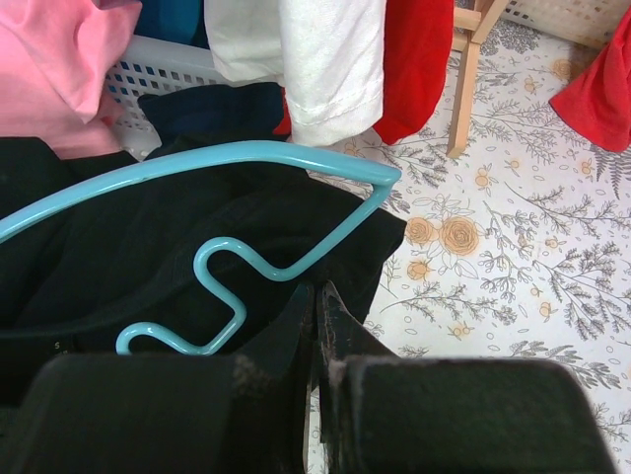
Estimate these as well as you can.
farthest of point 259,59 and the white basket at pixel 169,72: The white basket at pixel 169,72.
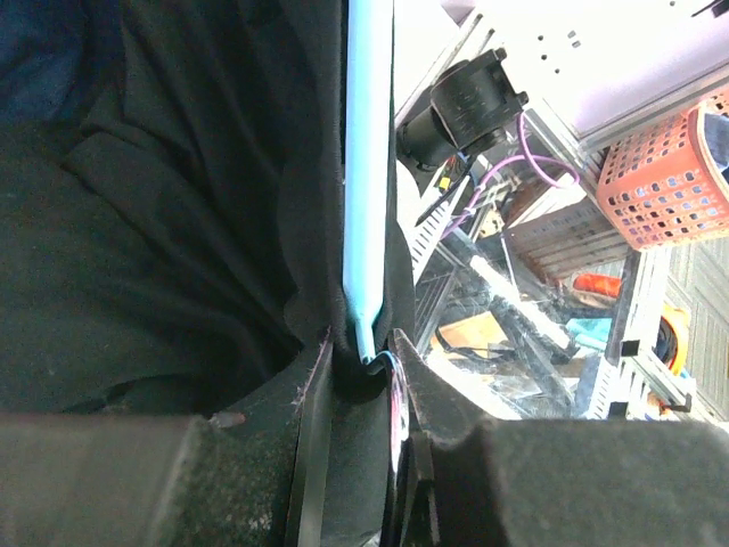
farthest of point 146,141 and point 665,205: Point 665,205.
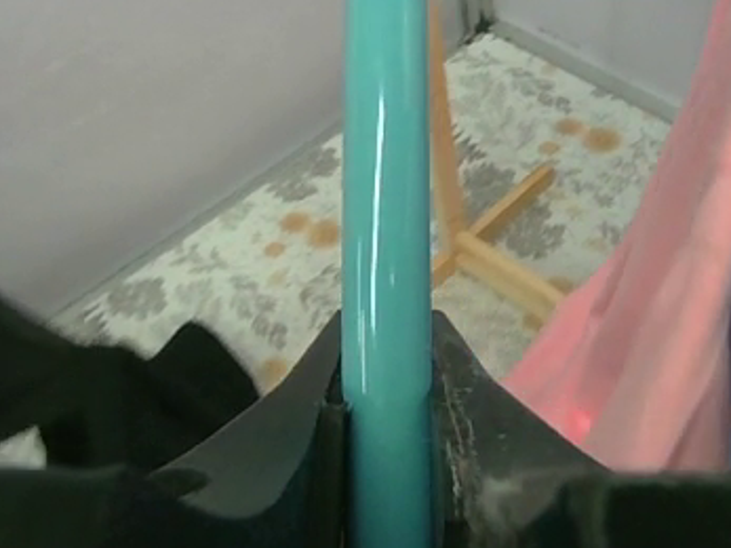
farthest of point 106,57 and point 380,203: Point 106,57.
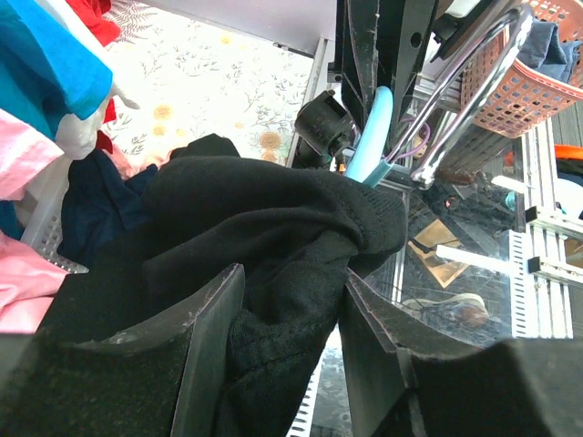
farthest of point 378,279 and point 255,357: Point 378,279.
